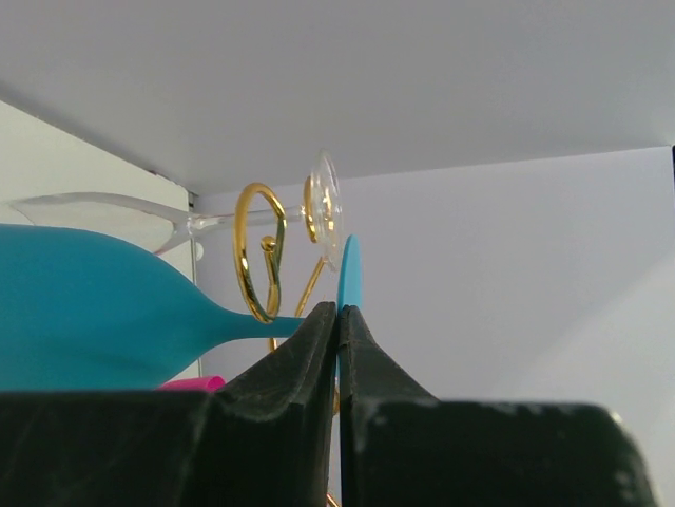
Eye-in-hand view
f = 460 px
what depth is pixel 460,184 at
[1] 141 cm [2] 223 cm [3] 57 cm [4] 89 cm
4
How far back from the lens is pixel 371,434?
[1] 3 cm [2] 2 cm
1
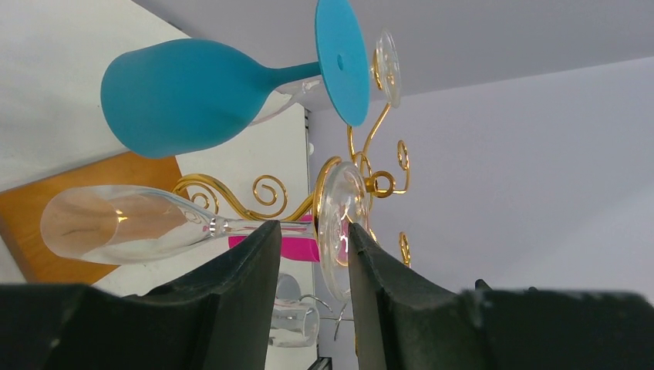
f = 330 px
what depth is pixel 302,168 at
[1] 44 cm [2] 193 cm [3] 92 cm [4] 21 cm
3
How far back from the lens is pixel 642,133?
[1] 37 cm [2] 75 cm [3] 154 cm
2
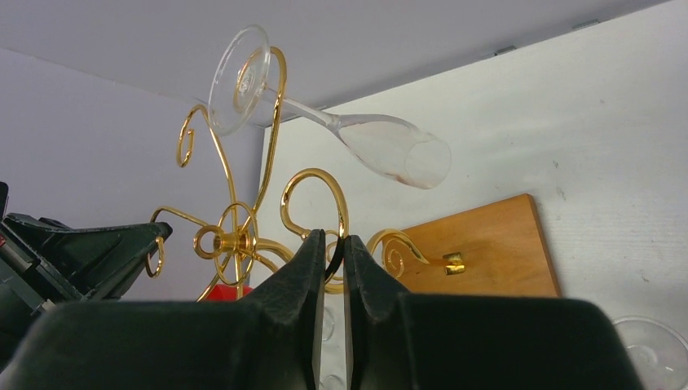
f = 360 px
what depth is pixel 182,333 at
[1] 11 cm [2] 6 cm [3] 3 cm [4] 22 cm
3
How far back from the lens is pixel 287,43?
[1] 36 cm [2] 71 cm [3] 50 cm
3
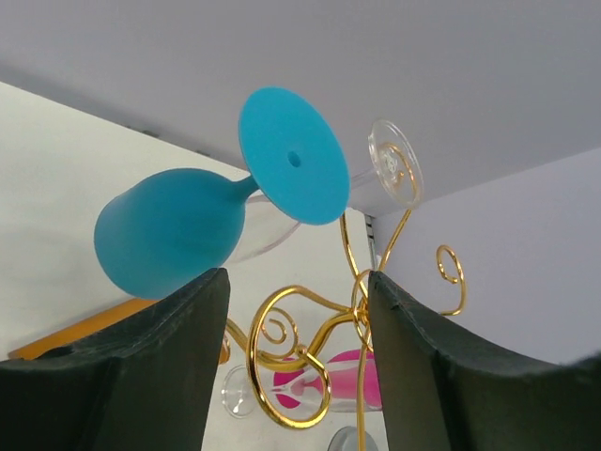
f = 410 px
what depth is pixel 254,279 at
[1] 63 cm [2] 138 cm
1
How far back from the lens is pixel 174,254?
[1] 94 cm [2] 39 cm [3] 25 cm [4] 60 cm
3
